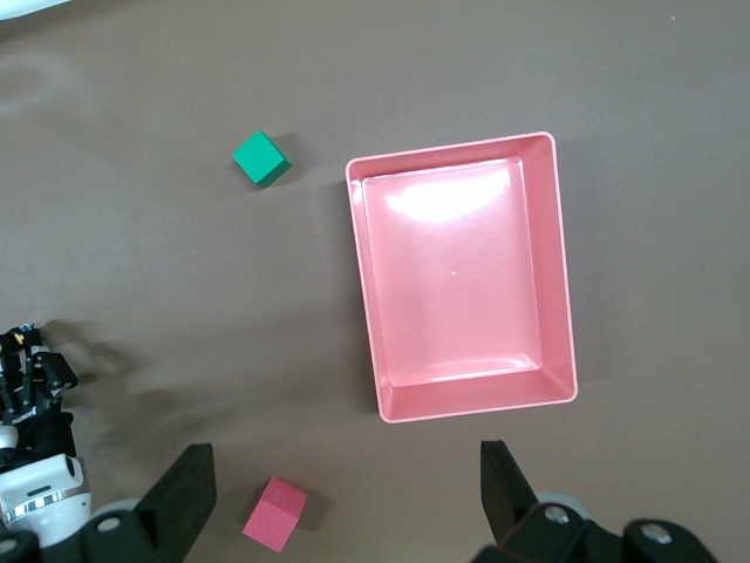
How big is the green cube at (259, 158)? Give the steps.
True size: about 6.1 cm
Edge pixels: (245, 141), (277, 178)
Size in pixels = sqrt((277 - 245)^2 + (178 - 141)^2) = 49 px
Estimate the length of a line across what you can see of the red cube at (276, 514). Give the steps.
True size: about 6.2 cm
Edge pixels: (257, 504), (296, 525)
Size in pixels = sqrt((296 - 257)^2 + (525 - 504)^2) = 44 px
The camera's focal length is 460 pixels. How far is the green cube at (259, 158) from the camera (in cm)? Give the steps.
Distance = focal length * true size / size in pixels = 460 * 6.1 / 49 = 57.3 cm
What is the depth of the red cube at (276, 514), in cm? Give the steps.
Distance = focal length * true size / size in pixels = 460 * 6.2 / 44 = 64.8 cm
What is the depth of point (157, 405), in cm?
67.6
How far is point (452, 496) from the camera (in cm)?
67.3
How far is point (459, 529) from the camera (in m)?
0.679
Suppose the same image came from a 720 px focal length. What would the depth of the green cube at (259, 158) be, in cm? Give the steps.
Distance = focal length * true size / size in pixels = 720 * 6.1 / 49 = 89.6 cm
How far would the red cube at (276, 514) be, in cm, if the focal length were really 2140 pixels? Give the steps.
Distance = focal length * true size / size in pixels = 2140 * 6.2 / 44 = 301.5 cm
